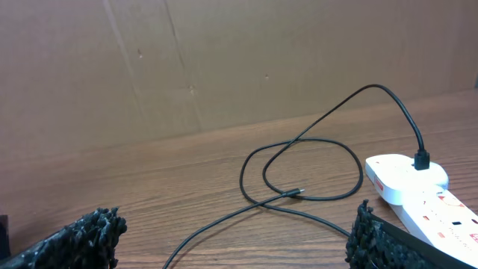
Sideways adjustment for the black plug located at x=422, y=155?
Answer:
209 millimetres to the right or so.
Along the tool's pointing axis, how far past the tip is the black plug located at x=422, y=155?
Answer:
About 167 millimetres along the axis.
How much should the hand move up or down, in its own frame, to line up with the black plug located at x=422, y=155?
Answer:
It's 65 millimetres down.
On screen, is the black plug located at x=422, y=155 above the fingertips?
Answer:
Yes.
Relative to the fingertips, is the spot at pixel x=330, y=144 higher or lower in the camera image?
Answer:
In the camera image, the spot at pixel x=330, y=144 appears higher than the fingertips.
